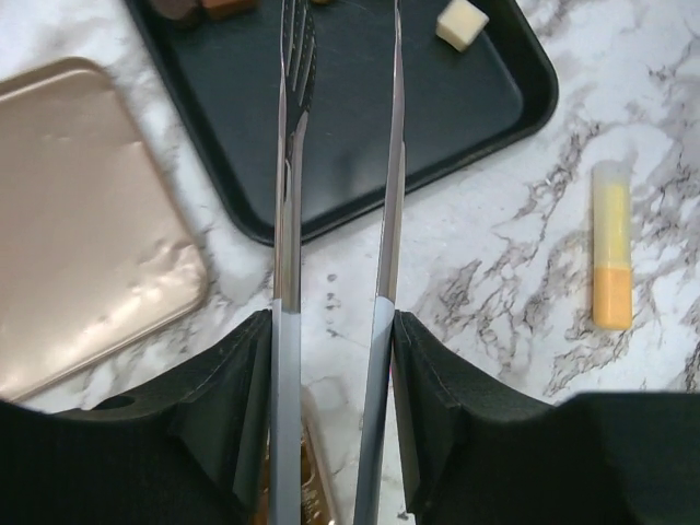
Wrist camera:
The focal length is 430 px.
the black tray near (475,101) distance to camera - 0.308 meters
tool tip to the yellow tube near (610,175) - 0.254 meters
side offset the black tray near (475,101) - 0.095 meters to the right
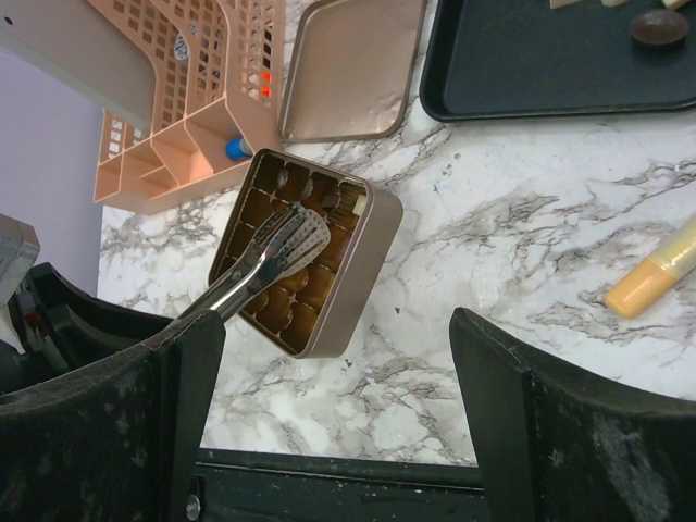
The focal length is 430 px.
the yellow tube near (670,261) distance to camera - 0.279 meters
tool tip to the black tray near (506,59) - 0.348 meters
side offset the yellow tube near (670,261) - 0.218 meters to the right
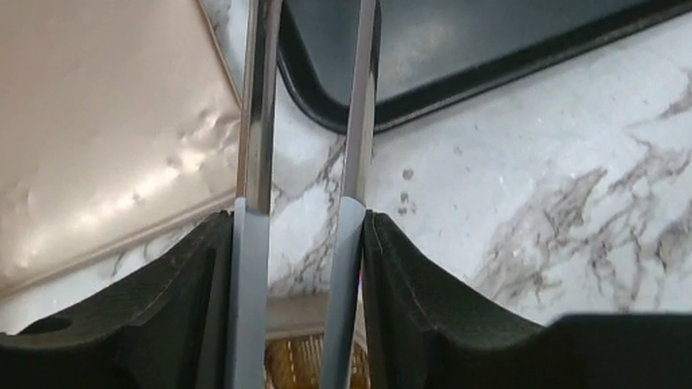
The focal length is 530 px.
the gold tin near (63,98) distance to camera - 0.283 meters
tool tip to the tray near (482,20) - 0.180 meters
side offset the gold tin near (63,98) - 0.133 meters to the left
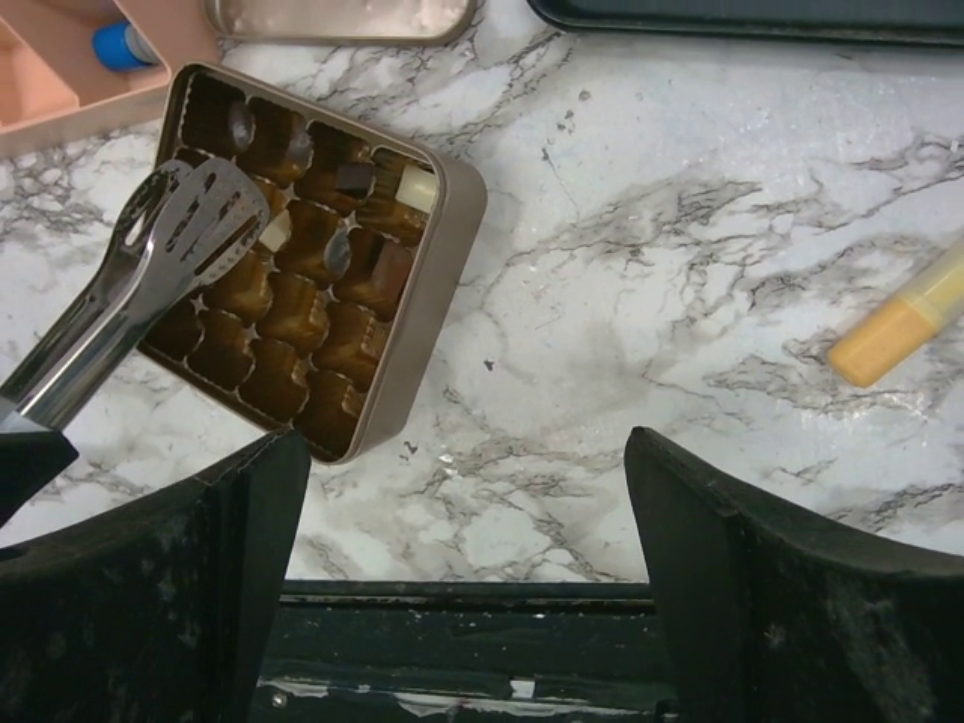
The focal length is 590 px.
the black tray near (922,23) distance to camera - 0.253 meters
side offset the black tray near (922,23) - 0.196 meters to the right
